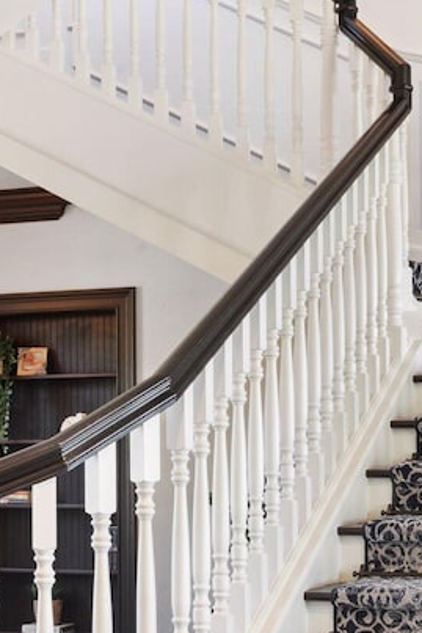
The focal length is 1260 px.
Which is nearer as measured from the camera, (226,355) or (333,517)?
(226,355)

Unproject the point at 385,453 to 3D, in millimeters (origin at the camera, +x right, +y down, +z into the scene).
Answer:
(591, 462, 4251)

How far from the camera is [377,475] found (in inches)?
160

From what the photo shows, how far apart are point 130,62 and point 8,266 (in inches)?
88.4

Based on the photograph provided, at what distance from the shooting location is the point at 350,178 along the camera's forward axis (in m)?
4.06

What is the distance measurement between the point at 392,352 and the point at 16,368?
308 centimetres

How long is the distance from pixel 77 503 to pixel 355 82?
2.87 m

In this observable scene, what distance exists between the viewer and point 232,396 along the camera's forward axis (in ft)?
10.6

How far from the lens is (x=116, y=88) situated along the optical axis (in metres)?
5.13

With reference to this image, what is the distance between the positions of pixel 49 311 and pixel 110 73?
7.16 feet

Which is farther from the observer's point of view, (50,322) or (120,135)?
(50,322)

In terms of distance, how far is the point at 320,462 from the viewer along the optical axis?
12.4 feet

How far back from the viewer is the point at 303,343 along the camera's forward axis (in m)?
3.64

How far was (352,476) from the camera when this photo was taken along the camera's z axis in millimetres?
3933

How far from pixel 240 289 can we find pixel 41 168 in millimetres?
2064

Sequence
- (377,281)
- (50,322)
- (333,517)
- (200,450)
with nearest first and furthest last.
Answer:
(200,450)
(333,517)
(377,281)
(50,322)

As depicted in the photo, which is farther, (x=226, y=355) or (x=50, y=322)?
(x=50, y=322)

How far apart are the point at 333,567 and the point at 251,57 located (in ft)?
9.69

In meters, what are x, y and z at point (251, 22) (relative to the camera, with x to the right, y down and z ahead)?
(0.19, -1.34, 6.06)

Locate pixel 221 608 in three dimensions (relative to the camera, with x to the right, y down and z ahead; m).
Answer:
(0.03, 0.72, 3.09)

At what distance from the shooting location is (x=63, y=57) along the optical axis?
16.8 ft

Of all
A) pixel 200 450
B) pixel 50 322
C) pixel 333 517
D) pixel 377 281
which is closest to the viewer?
pixel 200 450

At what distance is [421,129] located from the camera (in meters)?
6.22
